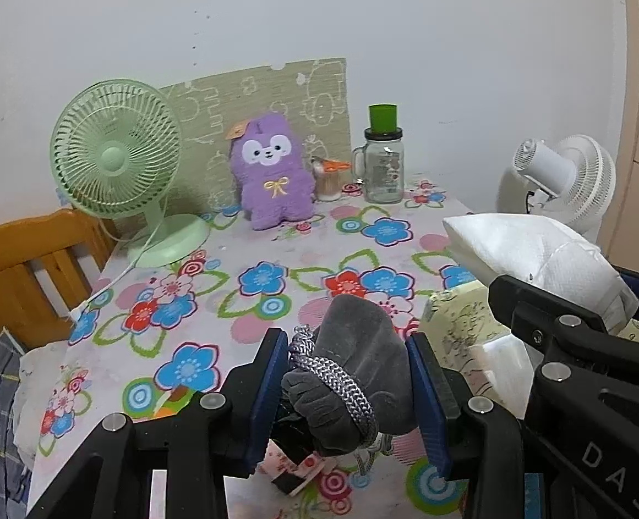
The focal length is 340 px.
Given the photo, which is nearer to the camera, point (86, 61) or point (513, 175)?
point (86, 61)

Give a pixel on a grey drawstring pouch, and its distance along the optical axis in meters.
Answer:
(356, 378), 0.104 meters

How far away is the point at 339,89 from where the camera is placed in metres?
0.640

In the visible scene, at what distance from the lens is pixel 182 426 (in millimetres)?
68

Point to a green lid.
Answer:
(383, 119)

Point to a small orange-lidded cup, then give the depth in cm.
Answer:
(332, 180), 65.6 cm

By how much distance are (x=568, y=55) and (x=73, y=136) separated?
3.931 ft

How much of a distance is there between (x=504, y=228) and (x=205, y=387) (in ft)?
1.062

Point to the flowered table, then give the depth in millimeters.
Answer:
(208, 307), 445 millimeters

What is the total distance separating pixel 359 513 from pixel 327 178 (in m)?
0.566

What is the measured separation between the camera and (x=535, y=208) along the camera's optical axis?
725 millimetres

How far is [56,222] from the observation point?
0.583 m

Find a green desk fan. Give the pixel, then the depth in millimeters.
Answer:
(120, 158), 402 millimeters

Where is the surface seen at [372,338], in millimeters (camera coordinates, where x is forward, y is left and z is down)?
(115, -18, 28)

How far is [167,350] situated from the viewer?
0.381 metres

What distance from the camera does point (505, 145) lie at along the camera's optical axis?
78.4 cm

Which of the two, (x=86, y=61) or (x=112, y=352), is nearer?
(x=112, y=352)

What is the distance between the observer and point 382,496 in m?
0.220

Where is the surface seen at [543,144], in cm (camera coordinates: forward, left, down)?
(64.3, -52.8, -27.2)

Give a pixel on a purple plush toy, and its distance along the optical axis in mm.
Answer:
(274, 175), 583 mm

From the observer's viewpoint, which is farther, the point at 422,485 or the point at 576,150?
the point at 576,150

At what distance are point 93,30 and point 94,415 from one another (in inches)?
26.33

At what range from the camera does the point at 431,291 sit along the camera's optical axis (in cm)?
41.6
